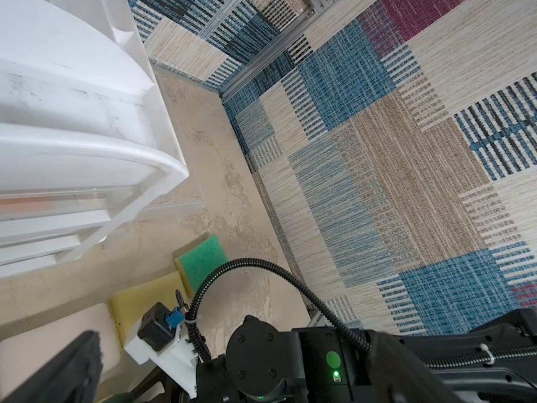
> Which direction, right or left, would the yellow block at pixel 130,302 travel in this view if relocated to the gripper's other side?
Right
> On a centred gripper, which side is a bumper pad against the yellow block at pixel 130,302 least needed, right or left?
Right
